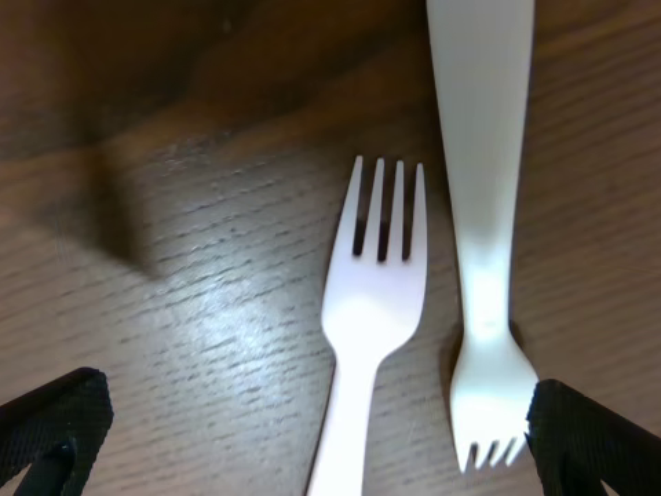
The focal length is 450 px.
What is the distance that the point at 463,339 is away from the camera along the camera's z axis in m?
0.13

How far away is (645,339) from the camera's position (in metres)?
0.14

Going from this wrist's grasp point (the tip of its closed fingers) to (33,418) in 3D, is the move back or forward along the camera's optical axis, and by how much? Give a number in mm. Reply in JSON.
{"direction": "back", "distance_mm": 22}

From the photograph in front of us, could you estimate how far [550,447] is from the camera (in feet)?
0.29

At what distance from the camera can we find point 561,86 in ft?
0.35

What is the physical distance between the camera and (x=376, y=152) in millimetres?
110

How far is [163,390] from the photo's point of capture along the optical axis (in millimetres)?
132

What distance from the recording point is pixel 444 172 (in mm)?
114

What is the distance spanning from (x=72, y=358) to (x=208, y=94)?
0.278ft

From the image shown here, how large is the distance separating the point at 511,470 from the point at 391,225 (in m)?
0.10

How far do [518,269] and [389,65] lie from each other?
0.07m

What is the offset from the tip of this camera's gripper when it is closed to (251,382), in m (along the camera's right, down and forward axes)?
(-0.020, 0.006, 0.038)

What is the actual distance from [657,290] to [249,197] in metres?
0.12

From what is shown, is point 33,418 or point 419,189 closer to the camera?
point 33,418

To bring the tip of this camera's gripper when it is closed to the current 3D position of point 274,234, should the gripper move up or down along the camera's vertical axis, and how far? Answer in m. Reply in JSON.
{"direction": "up", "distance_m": 0.038}

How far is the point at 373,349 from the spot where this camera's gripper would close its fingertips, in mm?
34

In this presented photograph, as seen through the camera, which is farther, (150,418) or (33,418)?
(150,418)

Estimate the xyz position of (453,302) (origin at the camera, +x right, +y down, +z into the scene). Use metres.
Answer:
(0.035, 0.015, 0.129)

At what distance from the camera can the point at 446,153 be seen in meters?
0.11

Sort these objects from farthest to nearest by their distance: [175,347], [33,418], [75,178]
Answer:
[175,347], [75,178], [33,418]

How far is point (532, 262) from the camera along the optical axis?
0.13m

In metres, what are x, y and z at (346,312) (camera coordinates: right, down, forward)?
(0.004, 0.017, 0.119)

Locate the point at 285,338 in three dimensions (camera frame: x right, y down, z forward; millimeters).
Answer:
(-13, 26, 128)

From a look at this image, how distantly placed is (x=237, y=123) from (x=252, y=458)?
0.348 ft

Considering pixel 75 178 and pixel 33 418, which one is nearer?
pixel 33 418

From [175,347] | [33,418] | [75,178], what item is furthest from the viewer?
[175,347]

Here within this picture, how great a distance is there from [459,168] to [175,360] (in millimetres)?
94
